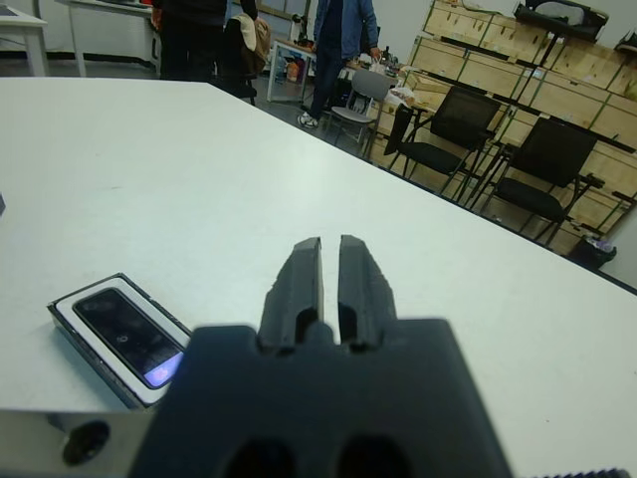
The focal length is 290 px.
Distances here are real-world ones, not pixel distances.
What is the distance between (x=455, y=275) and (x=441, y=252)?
4.8cm

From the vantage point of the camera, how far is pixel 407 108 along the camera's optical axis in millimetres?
2084

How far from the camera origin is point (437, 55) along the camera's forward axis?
2294 millimetres

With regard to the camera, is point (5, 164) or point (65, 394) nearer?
point (65, 394)

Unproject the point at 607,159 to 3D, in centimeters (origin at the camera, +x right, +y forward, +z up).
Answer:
(168.9, 174.9, 58.0)

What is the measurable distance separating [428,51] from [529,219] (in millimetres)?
1525

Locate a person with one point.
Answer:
(343, 30)

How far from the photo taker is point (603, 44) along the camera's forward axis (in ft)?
5.45

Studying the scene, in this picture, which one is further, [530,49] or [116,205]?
[530,49]

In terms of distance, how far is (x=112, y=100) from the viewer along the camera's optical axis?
559mm

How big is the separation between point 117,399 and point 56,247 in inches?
6.50

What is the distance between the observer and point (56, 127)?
42.0 centimetres

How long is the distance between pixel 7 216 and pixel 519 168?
2342mm

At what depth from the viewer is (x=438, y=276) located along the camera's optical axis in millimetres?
367

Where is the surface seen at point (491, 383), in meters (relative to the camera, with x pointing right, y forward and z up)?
(0.142, 0.257, -0.112)

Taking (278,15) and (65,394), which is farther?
(278,15)

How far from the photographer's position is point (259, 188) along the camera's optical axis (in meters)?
0.43

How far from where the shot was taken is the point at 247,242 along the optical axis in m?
0.33
